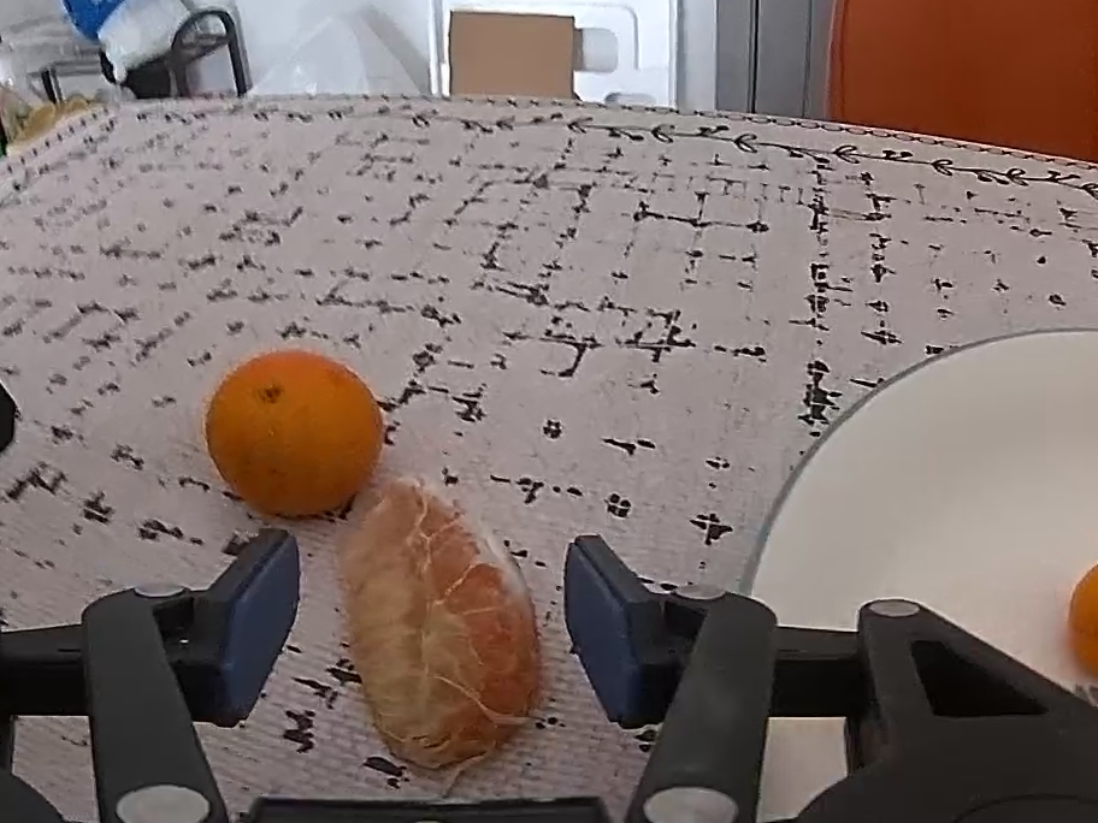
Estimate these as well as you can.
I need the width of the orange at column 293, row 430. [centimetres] 4.1 centimetres
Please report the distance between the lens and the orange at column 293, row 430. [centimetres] 20.4 centimetres
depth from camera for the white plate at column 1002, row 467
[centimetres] 17.1 centimetres
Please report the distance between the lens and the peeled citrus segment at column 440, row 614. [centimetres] 16.9 centimetres
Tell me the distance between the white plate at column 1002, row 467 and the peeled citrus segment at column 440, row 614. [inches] 5.1 inches
